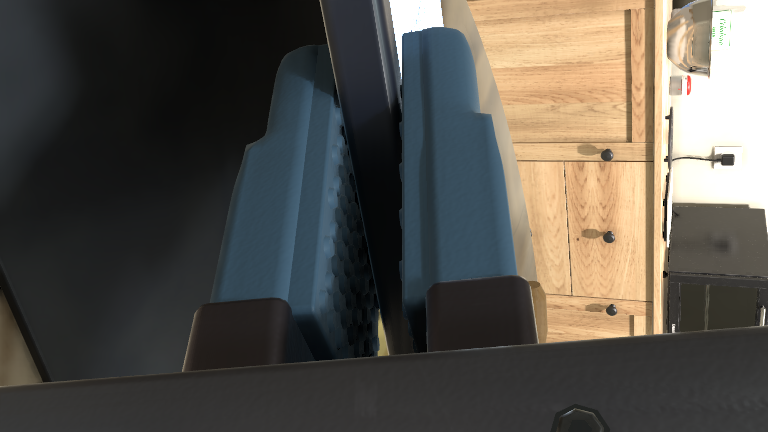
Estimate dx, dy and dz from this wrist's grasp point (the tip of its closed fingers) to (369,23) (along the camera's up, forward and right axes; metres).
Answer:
(0.010, -0.029, -0.003)

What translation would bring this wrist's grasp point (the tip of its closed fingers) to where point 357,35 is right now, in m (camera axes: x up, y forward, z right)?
(0.008, -0.029, -0.005)

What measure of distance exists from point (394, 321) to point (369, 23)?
5.0 centimetres

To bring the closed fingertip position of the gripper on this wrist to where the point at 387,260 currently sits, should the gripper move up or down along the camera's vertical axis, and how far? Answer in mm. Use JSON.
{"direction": "down", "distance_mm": 24}

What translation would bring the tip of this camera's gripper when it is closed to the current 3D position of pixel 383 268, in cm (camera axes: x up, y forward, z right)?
(-2.6, -1.2, -0.1)

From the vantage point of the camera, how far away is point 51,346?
17.4 centimetres

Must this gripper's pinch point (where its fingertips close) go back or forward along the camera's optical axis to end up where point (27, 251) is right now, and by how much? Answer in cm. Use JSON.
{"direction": "forward", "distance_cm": 3.6}

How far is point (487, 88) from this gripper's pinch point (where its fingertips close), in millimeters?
422

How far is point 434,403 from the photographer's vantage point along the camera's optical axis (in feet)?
0.21

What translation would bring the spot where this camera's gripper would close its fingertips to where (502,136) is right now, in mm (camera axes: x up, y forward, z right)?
(47, 454, 95)

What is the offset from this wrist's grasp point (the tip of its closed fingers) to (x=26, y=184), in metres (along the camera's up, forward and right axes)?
(-0.010, 0.035, -0.083)

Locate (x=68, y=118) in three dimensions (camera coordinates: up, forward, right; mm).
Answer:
(24, 176, -77)

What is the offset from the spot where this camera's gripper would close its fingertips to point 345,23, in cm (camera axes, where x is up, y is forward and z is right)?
(1.0, -2.9, -0.7)

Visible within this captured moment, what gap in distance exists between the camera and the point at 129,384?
0.238 feet

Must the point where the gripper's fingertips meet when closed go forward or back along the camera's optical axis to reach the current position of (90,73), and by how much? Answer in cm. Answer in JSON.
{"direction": "forward", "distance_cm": 5.2}

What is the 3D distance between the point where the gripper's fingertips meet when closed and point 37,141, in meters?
0.09

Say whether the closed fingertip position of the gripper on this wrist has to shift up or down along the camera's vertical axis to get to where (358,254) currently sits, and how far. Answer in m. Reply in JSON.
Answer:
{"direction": "down", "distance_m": 0.023}

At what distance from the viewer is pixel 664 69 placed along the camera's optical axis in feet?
6.17
